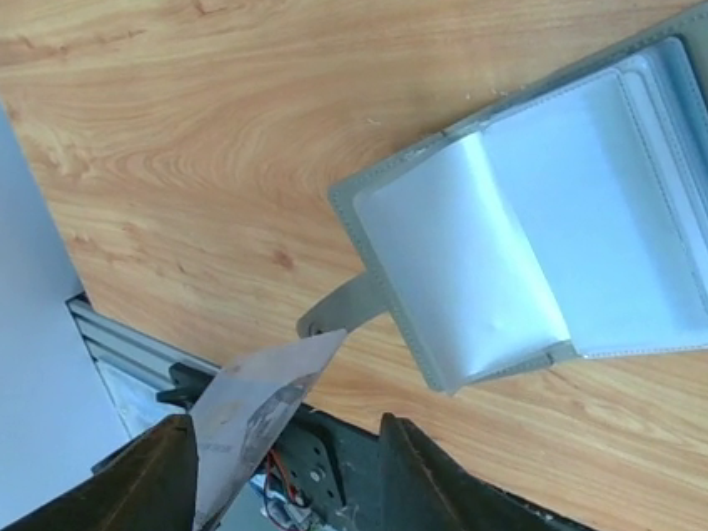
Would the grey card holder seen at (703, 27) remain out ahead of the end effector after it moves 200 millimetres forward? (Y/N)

N

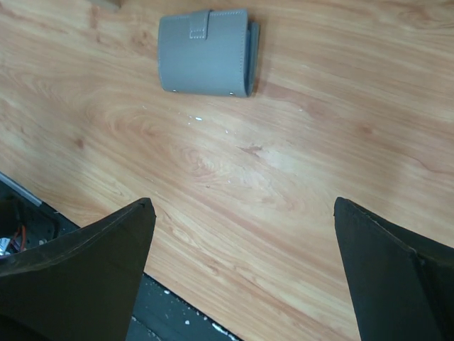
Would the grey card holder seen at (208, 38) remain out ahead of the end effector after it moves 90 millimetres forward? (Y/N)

Y

